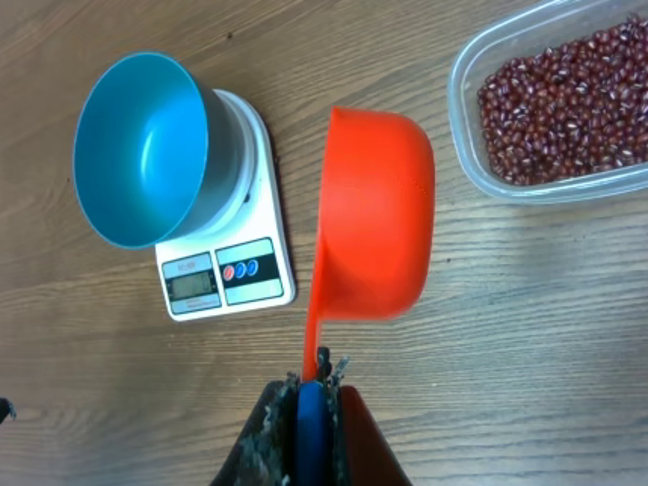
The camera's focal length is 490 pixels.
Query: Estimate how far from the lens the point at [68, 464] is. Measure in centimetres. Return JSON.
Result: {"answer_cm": 61.3}
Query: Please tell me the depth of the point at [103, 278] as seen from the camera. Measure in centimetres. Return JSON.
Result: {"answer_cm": 58.7}
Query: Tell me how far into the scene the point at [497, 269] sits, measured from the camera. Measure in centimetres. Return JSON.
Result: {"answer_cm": 36.9}
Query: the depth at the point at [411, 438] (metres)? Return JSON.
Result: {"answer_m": 0.400}
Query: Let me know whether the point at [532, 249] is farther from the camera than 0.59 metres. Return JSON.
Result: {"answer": false}
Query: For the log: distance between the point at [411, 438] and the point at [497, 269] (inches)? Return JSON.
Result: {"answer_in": 6.1}
